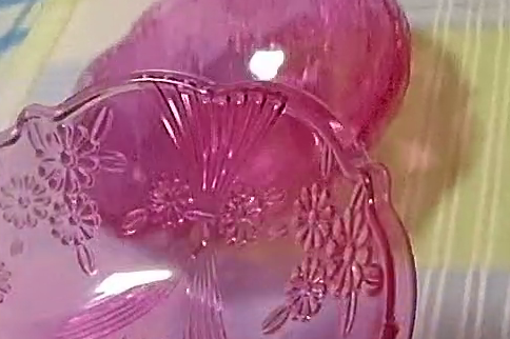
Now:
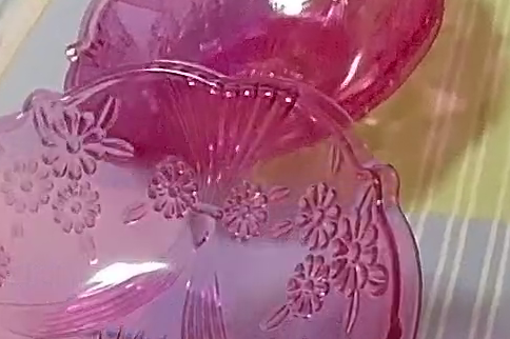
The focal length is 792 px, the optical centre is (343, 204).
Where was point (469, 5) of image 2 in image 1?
[437, 58]
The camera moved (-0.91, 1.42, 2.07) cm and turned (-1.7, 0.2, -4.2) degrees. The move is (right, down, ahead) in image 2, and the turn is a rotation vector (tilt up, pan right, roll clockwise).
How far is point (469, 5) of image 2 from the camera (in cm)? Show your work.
Match in image 1: (437, 58)
Lens distortion: too large to triangulate
Depth by eye: about 37.9 cm
